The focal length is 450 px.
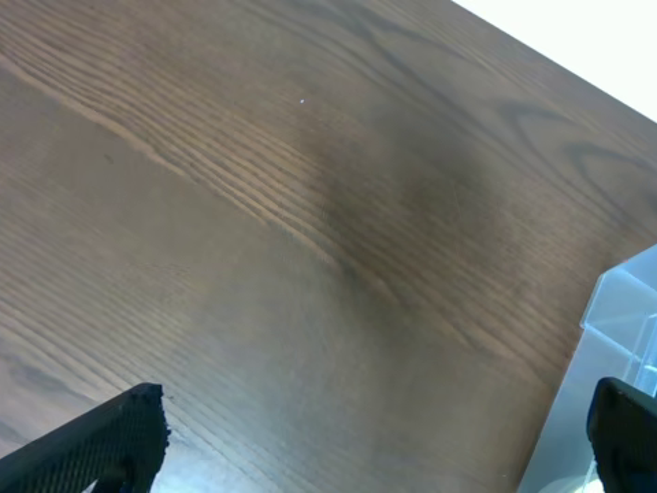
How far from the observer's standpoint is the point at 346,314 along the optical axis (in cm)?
39.0

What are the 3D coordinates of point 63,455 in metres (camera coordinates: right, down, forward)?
(-0.039, 0.031, 0.069)

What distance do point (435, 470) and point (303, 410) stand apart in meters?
0.121

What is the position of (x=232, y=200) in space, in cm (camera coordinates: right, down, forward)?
(-8.6, -4.1, 41.1)

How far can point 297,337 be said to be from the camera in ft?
1.251

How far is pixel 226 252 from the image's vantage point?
1.302ft

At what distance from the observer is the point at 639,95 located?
0.477 meters

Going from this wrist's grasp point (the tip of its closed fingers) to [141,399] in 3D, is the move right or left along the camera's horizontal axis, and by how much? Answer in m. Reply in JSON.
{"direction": "left", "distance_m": 0.044}

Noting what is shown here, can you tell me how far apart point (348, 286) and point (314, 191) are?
9.6cm

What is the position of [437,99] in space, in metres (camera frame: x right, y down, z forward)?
(0.117, -0.157, 0.466)

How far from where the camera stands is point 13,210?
39.1cm

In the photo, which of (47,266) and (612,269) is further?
(612,269)

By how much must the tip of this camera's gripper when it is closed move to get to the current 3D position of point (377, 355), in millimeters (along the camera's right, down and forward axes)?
(35, 60, 288)

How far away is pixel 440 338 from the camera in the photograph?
1.285 feet

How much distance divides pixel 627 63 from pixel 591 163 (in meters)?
0.116

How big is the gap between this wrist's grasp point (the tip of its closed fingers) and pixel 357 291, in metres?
0.303

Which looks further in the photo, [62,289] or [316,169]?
[316,169]

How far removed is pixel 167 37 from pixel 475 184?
0.341m

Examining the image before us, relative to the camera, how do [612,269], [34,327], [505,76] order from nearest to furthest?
[34,327]
[612,269]
[505,76]

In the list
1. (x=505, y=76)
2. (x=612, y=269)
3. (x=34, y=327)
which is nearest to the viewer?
(x=34, y=327)

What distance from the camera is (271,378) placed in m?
0.370

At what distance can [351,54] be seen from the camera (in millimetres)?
472

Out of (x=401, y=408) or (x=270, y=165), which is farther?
(x=270, y=165)

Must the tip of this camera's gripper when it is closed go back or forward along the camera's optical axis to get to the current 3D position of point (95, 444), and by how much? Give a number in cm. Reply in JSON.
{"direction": "back", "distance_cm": 1.9}

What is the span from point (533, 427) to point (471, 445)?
0.197 feet

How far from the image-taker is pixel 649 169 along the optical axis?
0.468 m

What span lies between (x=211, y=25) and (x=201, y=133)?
0.411ft
